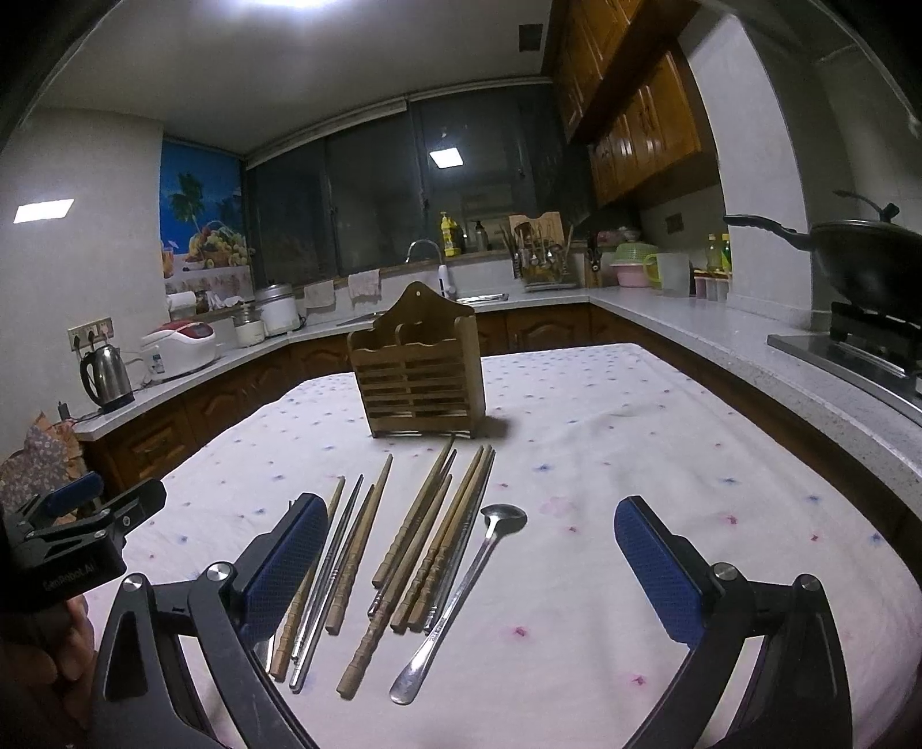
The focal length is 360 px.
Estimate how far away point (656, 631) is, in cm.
14.0
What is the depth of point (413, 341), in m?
0.413
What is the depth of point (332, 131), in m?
1.792
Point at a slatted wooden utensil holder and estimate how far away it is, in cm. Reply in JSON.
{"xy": [418, 360], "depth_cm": 39.8}
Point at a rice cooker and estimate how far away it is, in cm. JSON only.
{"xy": [180, 347], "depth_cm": 100.6}
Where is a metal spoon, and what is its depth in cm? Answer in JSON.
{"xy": [504, 518], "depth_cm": 26.3}
